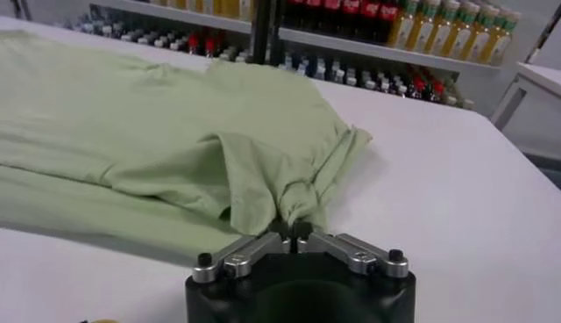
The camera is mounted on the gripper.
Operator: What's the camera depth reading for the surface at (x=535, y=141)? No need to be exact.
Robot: 2.0 m
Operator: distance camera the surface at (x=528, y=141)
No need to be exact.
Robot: 2.0 m
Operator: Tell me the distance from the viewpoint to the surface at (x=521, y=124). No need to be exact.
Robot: 1.9 m
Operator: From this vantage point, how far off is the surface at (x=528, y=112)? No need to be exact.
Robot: 1.9 m
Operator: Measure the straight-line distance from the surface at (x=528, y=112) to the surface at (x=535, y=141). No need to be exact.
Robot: 0.3 m
